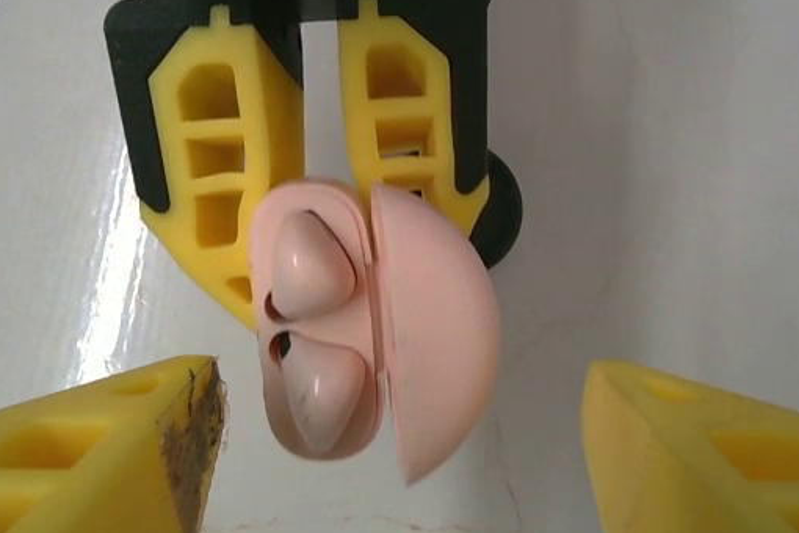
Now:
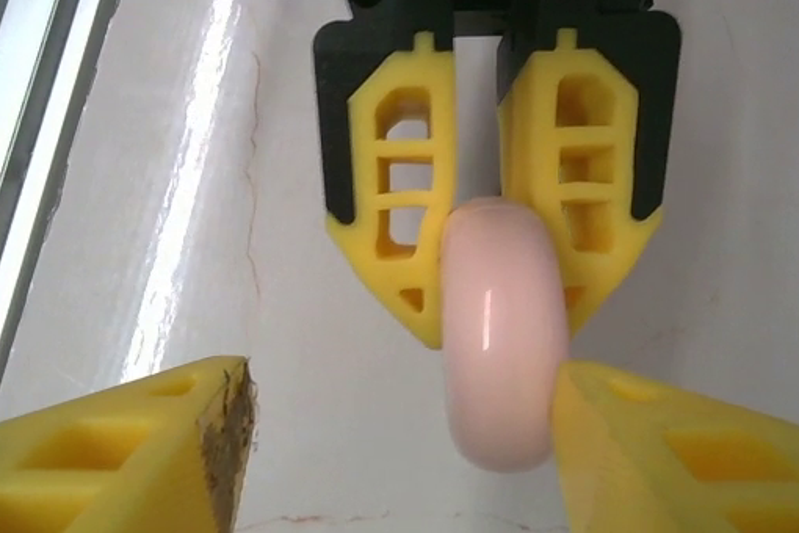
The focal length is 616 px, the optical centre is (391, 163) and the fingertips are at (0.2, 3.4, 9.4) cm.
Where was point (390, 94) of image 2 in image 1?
[192, 73]
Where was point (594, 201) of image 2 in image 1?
[421, 177]
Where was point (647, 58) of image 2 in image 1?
[452, 24]
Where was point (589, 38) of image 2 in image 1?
[391, 5]
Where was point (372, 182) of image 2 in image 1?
[183, 166]
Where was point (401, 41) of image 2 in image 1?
[197, 16]
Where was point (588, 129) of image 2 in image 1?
[403, 100]
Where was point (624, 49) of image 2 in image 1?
[427, 15]
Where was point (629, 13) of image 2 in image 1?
out of view
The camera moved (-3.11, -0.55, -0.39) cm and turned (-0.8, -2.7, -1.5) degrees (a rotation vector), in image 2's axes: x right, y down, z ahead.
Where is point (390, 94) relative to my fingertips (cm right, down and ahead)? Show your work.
Match in image 1: (192, 73)
Lens distortion: small
Without the rotation = (192, 73) rotated by (0.8, 2.7, 1.5) degrees = (226, 61)
Shift in x = 226 − 390 = -164 px
Pixels from centre = 226 − 391 = -165 px
Depth = (focal length × move right − pixels from centre × move ahead) ÷ shift = (616 × (-3.11) − (-165) × (-0.39)) ÷ (-164) = (-1915.76 − 64.35) ÷ (-164) = -1980.11 ÷ (-164) = 12.1 cm
Right of the camera = (x − centre x) × depth ÷ focal length = (390 − 391) × 12.1 ÷ 616 = 0.0 cm
Down from the camera = (y − centre y) × depth ÷ focal length = (94 − 163) × 12.1 ÷ 616 = -1.4 cm
Offset = (right, down, depth) − fingertips = (0.0, -1.4, 12.1) − (0.2, 3.4, 9.4) = (-0.2, -4.8, 2.7) cm
Between the fingers? no
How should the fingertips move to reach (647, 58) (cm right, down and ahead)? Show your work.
Match in image 1: (452, 24)
Lens distortion: small
Without the rotation = (452, 24) rotated by (0.8, 2.7, 1.5) degrees = (485, 16)
Shift in x = 485 − 647 = -162 px
Pixels from centre = 485 − 391 = 94 px
Depth = (focal length × move right − pixels from centre × move ahead) ÷ shift = (616 × (-3.11) − 94 × (-0.39)) ÷ (-162) = (-1915.76 − (-36.66)) ÷ (-162) = -1879.1 ÷ (-162) = 11.6 cm
Right of the camera = (x − centre x) × depth ÷ focal length = (647 − 391) × 11.6 ÷ 616 = 4.8 cm
Down from the camera = (y − centre y) × depth ÷ focal length = (58 − 163) × 11.6 ÷ 616 = -2.0 cm
Offset = (right, down, depth) − fingertips = (4.8, -2.0, 11.6) − (0.2, 3.4, 9.4) = (4.6, -5.4, 2.2) cm
Between the fingers? no
